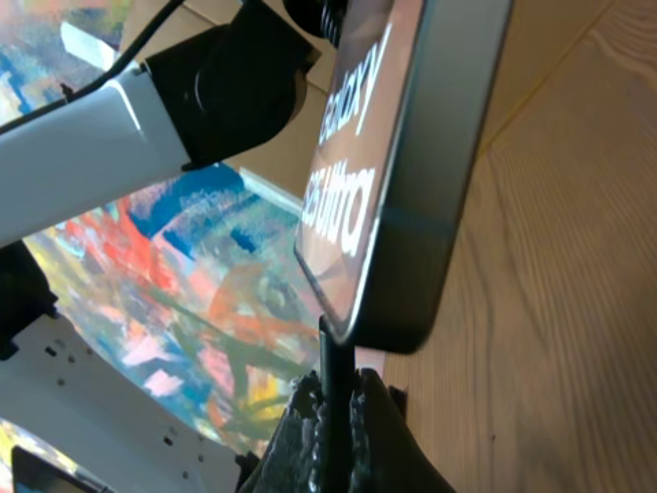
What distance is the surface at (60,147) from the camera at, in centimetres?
22.3 centimetres or so.
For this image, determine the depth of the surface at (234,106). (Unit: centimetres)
The depth is 20.9 centimetres.
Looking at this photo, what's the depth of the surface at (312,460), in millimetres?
Close to 63 millimetres.
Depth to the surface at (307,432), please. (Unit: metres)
It's 0.071 metres away.
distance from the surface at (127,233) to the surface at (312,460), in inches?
Approximately 39.2 inches.
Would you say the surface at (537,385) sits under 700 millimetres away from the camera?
yes
